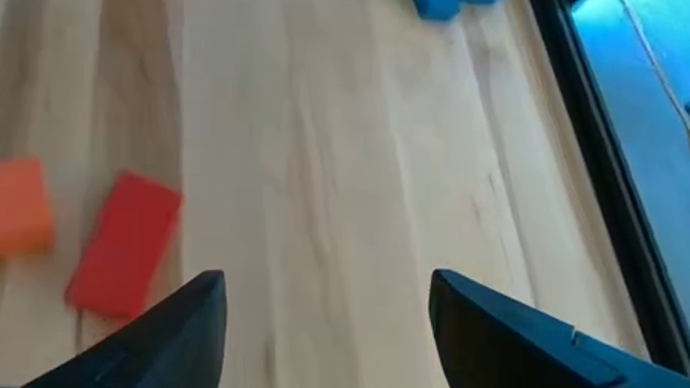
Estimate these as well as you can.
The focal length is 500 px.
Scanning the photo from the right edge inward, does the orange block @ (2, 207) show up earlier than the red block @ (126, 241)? no
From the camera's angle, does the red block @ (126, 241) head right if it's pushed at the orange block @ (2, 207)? no
